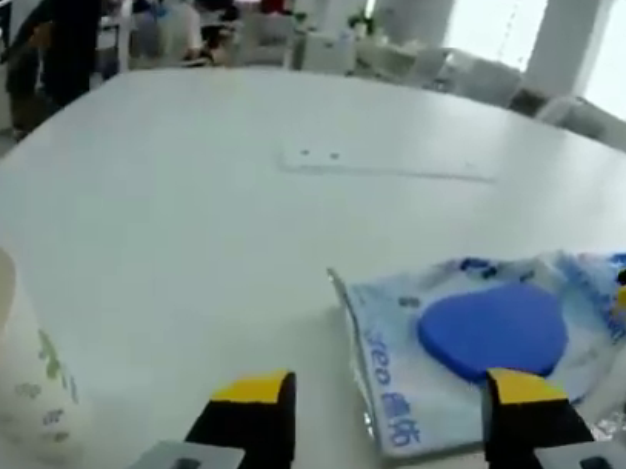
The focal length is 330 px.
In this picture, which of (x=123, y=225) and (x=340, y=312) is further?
(x=123, y=225)

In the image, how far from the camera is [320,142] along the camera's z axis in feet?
1.323

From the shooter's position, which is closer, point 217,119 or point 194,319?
point 194,319

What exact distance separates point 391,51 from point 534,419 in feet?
10.722

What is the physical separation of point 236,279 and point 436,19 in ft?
16.258

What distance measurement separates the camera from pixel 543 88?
2.157 metres

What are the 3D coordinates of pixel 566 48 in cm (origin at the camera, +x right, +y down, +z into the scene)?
(204.7, -164.4, 180.6)

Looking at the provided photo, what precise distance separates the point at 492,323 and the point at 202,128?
40.2cm

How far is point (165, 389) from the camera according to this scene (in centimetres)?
13.8

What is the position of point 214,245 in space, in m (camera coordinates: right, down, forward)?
(-0.071, 0.007, 0.228)

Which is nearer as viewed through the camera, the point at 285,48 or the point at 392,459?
the point at 392,459

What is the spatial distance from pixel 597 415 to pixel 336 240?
228mm

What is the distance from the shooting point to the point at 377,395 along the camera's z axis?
0.133 metres

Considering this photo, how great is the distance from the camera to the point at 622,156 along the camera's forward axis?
100.5 centimetres

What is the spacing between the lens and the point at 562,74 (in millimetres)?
1922

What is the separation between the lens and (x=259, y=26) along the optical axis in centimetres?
252.1

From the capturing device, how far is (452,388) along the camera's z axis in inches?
5.67
